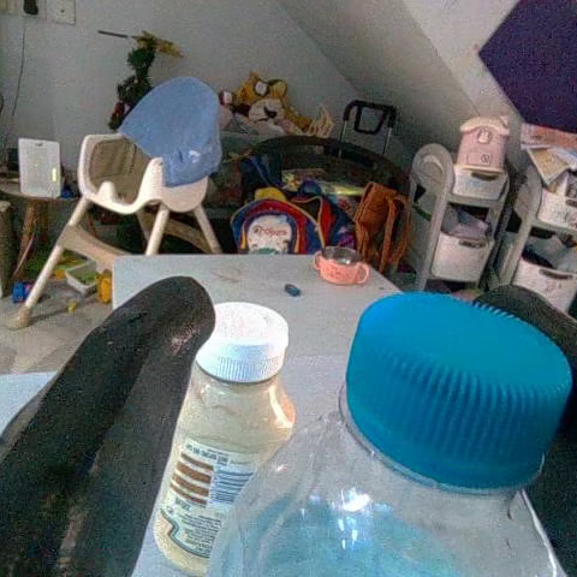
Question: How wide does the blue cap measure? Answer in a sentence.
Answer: The real-world width of the blue cap is close to 29 millimetres.

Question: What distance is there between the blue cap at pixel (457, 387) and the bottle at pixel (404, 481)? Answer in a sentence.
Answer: In the real scene, the blue cap at pixel (457, 387) and the bottle at pixel (404, 481) are separated by 18 millimetres, point to point.

